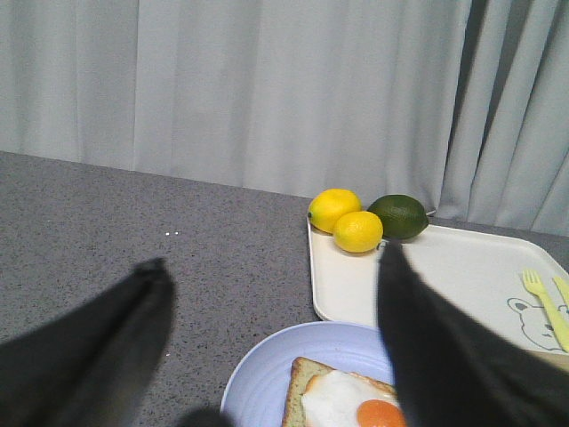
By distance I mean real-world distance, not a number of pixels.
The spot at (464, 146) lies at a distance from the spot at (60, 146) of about 0.665 m.
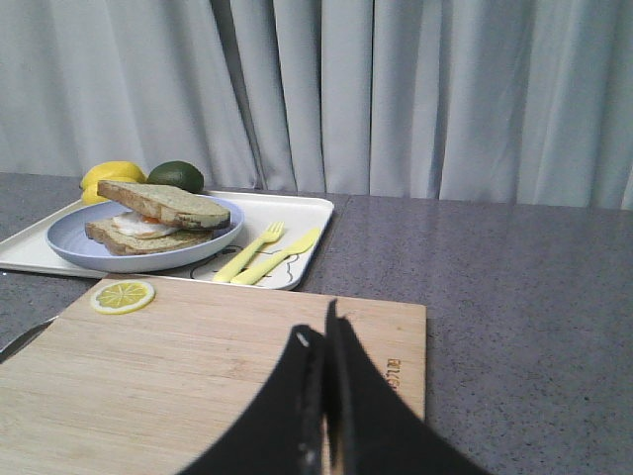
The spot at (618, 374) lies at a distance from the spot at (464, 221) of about 0.316 m.
